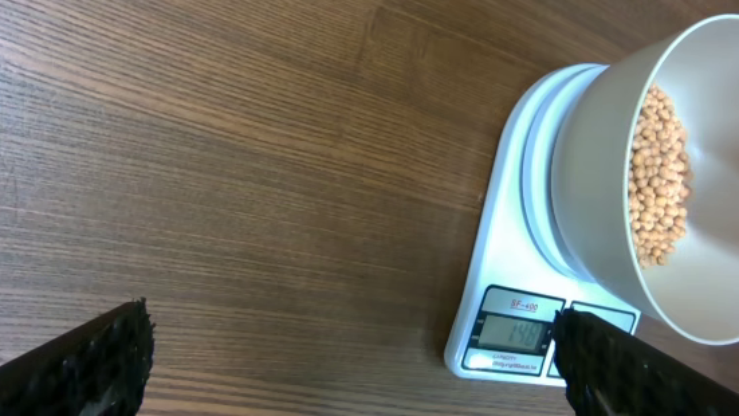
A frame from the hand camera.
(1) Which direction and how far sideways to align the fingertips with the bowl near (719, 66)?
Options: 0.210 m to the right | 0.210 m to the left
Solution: 0.210 m to the right
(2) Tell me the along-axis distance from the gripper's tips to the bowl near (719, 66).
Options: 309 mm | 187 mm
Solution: 187 mm
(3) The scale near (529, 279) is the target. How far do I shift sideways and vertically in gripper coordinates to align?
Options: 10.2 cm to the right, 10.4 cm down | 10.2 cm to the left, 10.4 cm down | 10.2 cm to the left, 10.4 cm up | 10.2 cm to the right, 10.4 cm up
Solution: 10.2 cm to the right, 10.4 cm down
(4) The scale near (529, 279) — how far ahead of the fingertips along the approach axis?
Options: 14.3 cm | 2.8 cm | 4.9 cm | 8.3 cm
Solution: 14.3 cm
